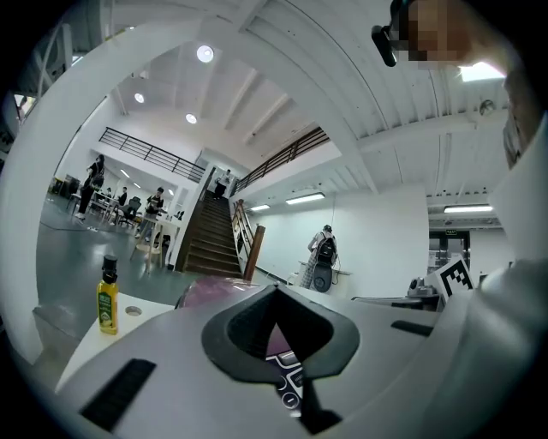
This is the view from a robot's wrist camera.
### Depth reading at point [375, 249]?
6.6 ft

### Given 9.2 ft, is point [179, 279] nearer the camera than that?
yes

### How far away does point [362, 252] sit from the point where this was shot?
7.2 ft

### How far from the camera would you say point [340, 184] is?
9.1 ft

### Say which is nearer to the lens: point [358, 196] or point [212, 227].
point [358, 196]

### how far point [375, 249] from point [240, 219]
12.3 ft

